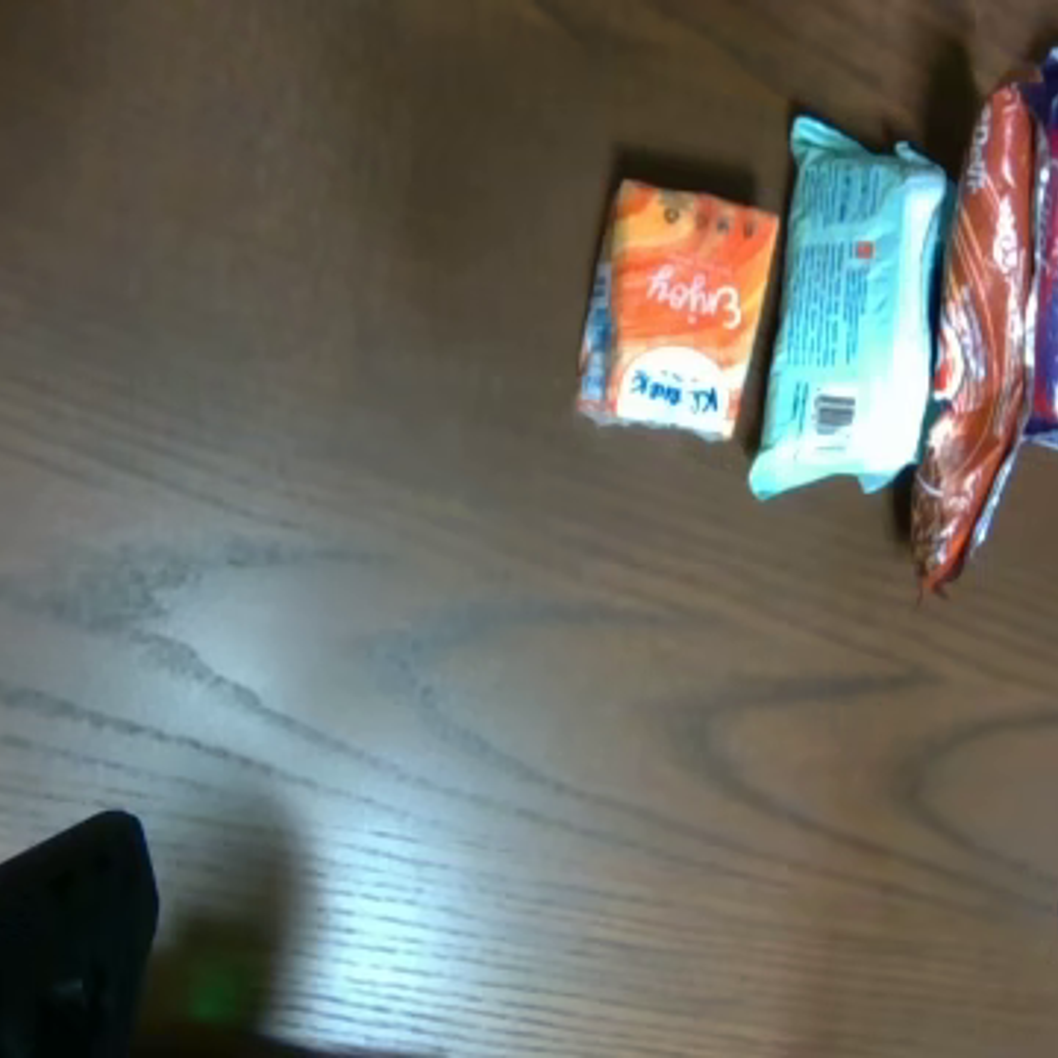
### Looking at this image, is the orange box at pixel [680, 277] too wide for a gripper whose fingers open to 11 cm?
no

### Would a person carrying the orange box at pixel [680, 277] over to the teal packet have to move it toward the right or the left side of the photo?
right

